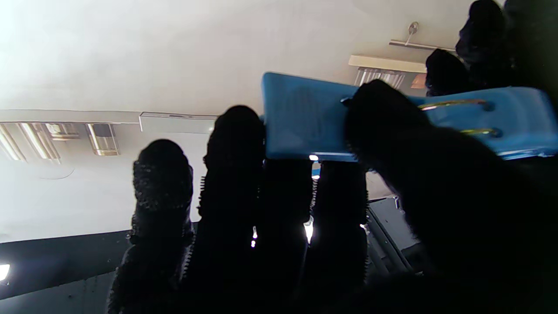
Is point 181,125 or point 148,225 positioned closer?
point 148,225

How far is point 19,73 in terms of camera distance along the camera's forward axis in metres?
0.50

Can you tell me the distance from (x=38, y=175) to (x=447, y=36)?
3.997 ft

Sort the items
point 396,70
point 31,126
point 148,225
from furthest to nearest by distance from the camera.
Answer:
point 396,70, point 31,126, point 148,225

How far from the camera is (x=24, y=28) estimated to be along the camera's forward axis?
458 mm

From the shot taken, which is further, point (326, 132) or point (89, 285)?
point (89, 285)

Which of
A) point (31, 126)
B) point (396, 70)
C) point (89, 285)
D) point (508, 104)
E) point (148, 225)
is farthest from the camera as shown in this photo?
point (89, 285)

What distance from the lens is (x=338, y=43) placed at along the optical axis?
633 mm

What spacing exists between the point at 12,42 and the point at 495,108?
0.75m

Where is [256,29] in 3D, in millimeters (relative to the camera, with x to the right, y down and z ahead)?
(-35, -302, 569)

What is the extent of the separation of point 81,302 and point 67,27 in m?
2.14

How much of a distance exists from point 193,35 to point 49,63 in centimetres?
31.3

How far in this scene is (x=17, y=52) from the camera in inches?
18.86

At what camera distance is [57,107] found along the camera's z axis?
22.45 inches

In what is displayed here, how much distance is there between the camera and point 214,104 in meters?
0.67

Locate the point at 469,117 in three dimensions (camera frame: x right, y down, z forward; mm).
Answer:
(89, -17, 106)

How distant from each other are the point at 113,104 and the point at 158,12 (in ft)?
0.84

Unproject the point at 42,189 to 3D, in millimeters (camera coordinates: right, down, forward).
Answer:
(-657, 97, 675)

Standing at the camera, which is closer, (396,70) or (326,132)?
(326,132)

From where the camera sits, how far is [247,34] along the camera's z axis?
57.1cm

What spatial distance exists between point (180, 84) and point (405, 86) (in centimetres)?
68.2

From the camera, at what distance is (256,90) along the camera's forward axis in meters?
0.67

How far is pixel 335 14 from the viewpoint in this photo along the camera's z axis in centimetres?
58.2
